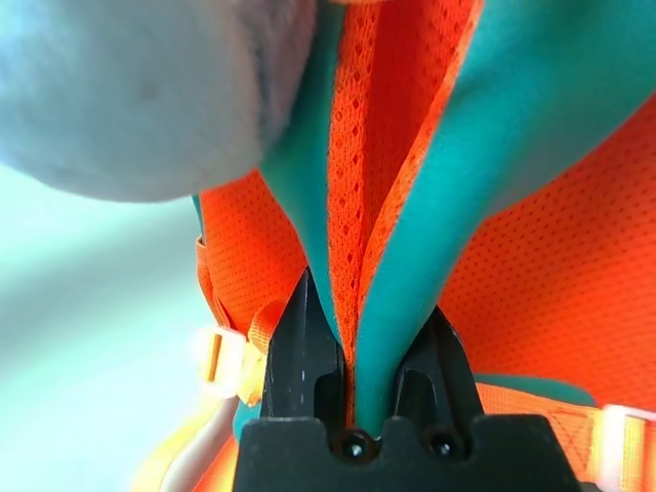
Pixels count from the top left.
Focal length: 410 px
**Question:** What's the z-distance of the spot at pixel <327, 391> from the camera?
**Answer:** I'd say 8.1 centimetres.

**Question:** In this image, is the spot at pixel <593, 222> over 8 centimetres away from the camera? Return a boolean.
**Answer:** True

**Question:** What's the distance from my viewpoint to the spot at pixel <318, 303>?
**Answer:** That's 9.7 centimetres.

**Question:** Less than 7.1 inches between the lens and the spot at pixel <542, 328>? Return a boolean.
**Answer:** True

